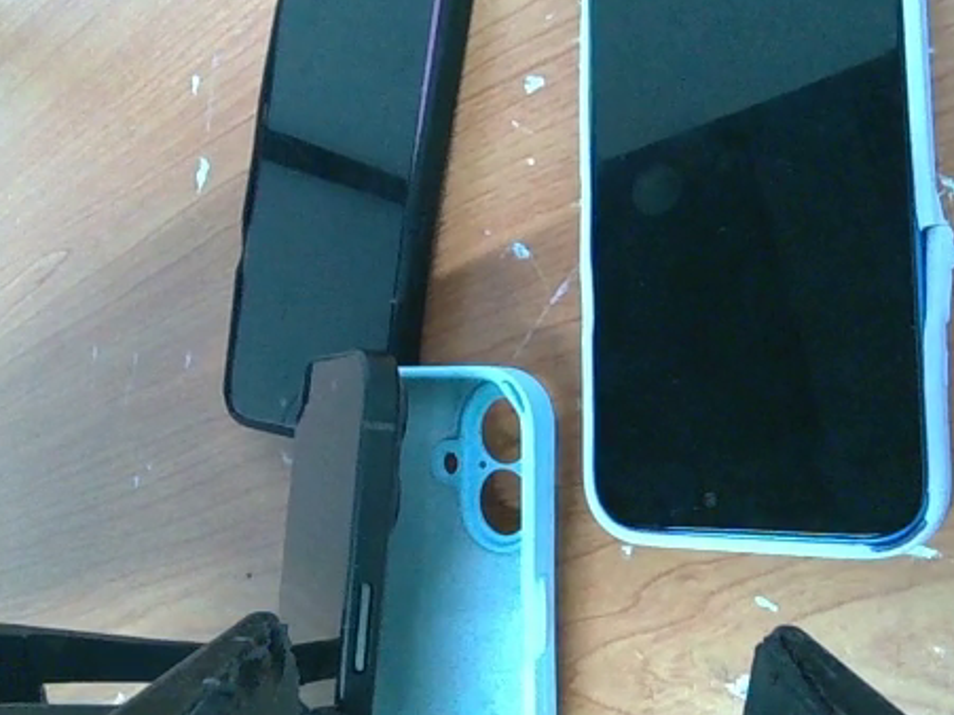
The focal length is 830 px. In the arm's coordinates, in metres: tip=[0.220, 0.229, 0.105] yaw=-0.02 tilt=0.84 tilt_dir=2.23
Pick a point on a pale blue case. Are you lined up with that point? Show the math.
Pale blue case: at (474, 612)
Going straight down, the gripper lands at: (797, 579)
Gap right in the image ≈ -0.082 m
Gap up in the image ≈ -0.012 m
Image right, in the arm's axes = (cos(yaw), sin(yaw)) = (cos(-0.02), sin(-0.02)) = (1.000, -0.020)
Image up, in the arm's axes = (-sin(yaw), cos(yaw)) = (0.020, 1.000)
Move = gap right * image right + gap up * image up = -0.082 * (1.000, -0.020) + (-0.012) * (0.020, 1.000) = (-0.082, -0.010) m
Goal = tip + move = (0.220, 0.229) + (-0.082, -0.010) = (0.138, 0.219) m
Length of the move = sqrt((-0.082)^2 + (-0.010)^2) = 0.083 m
Lined up (within 0.02 m)? 0.083 >= 0.02, so no
